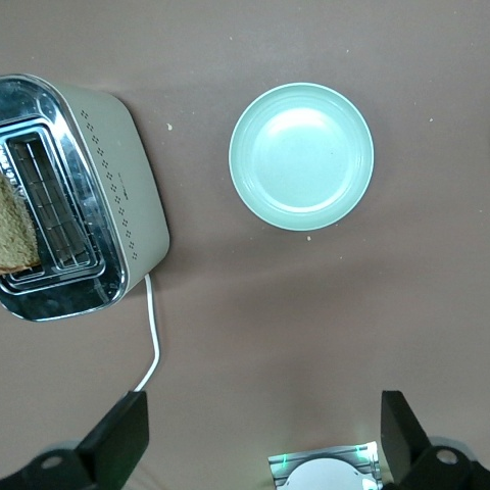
How far forward of the tool tip is the toaster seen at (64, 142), along the tool axis?
approx. 23.1 centimeters

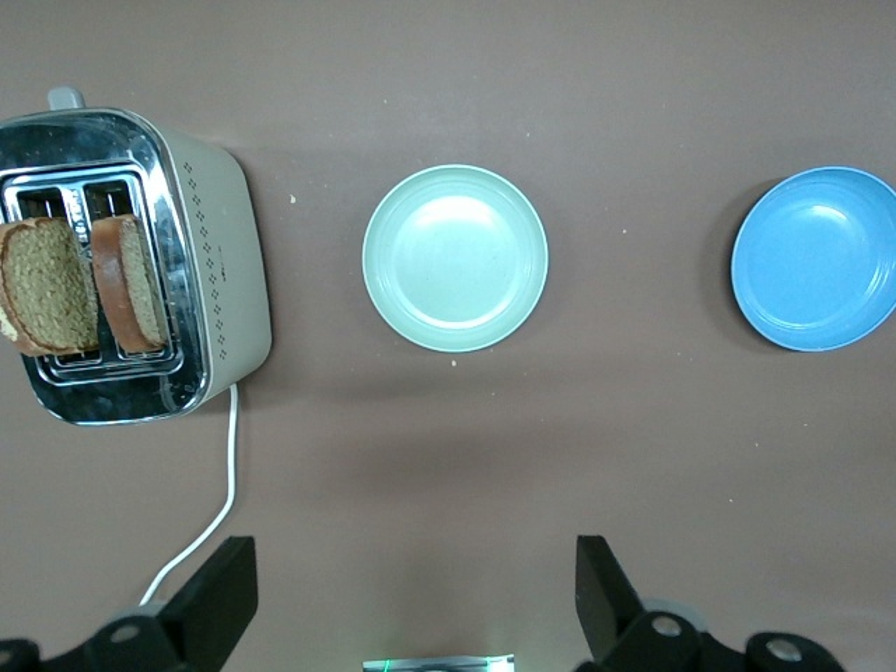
How far forward of the tool tip is the bread slice seen at (48, 294), along the tool axis?
approx. 25.6 centimeters

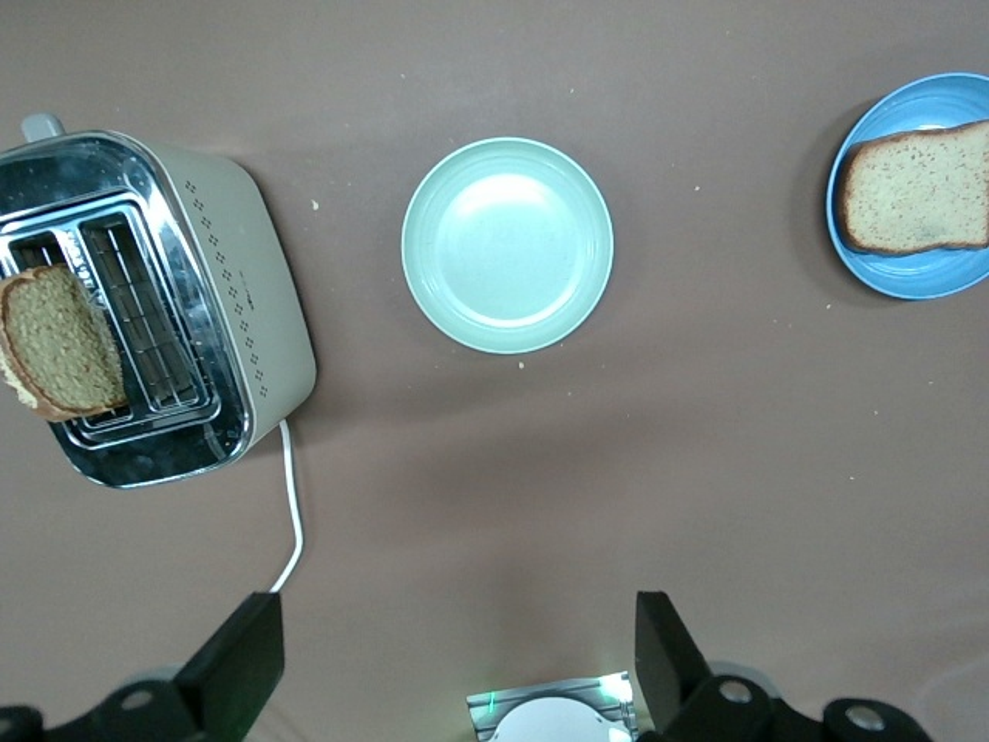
How far forward of the tool tip is the bread slice seen at (59, 359), along the tool axis?
approx. 24.7 centimeters

